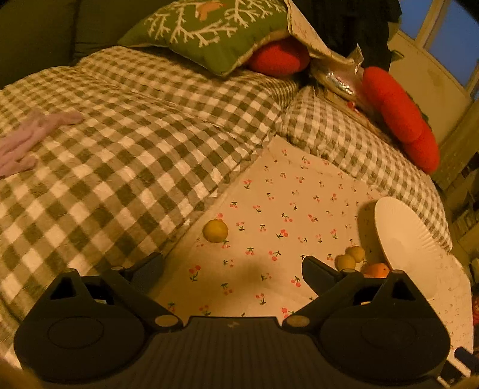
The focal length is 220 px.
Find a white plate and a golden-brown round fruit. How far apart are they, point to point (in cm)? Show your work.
White plate: at (409, 249), depth ≈ 32.2 cm
Golden-brown round fruit: at (215, 230), depth ≈ 23.9 cm
Difference across the image ≈ 36.5 cm
Depth difference = 32.2 - 23.9 = 8.3 cm
Total distance = sqrt(difference across the image^2 + depth difference^2) = sqrt(36.5^2 + 8.3^2) = 37.4 cm
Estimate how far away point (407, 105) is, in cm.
38.5
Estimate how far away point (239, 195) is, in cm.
30.1
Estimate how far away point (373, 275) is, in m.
0.25
